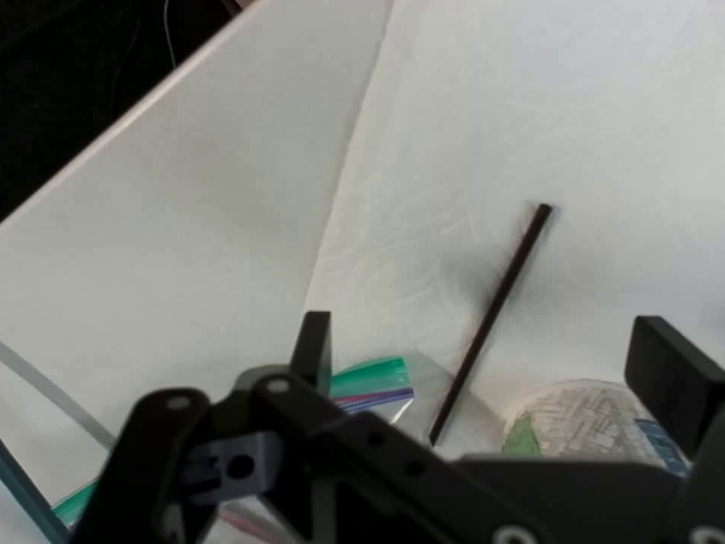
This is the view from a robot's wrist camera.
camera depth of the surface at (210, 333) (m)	0.220
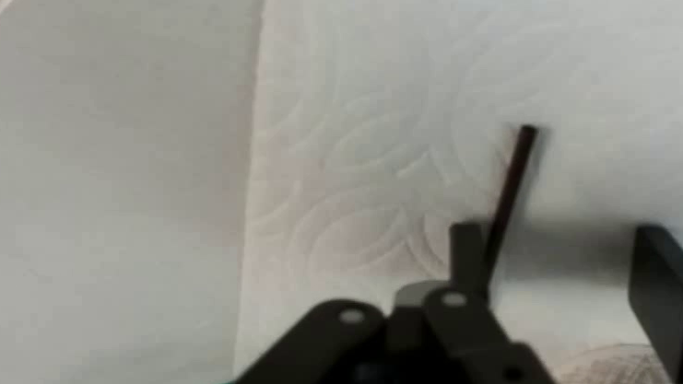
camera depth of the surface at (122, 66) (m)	0.160
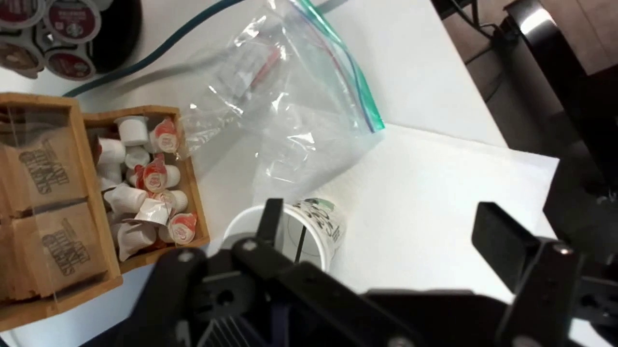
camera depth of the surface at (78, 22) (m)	0.364
